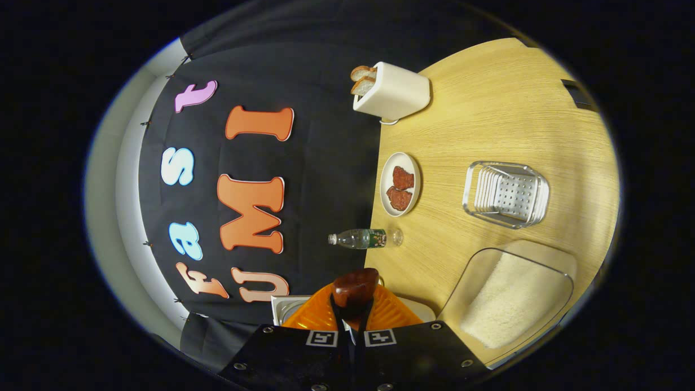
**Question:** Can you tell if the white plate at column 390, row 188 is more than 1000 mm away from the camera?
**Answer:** nope

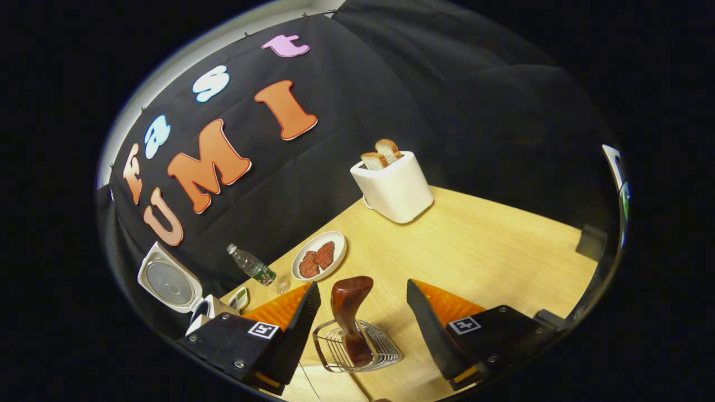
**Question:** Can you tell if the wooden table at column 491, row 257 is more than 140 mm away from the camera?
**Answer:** yep

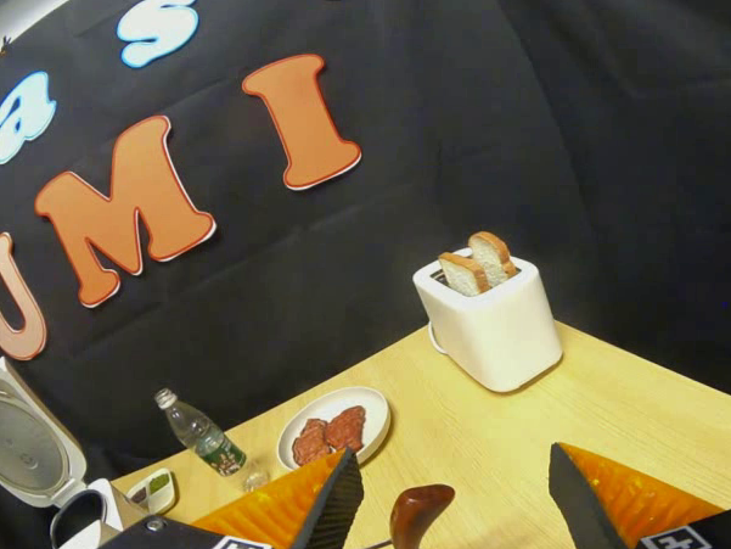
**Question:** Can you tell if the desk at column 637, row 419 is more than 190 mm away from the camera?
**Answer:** yep

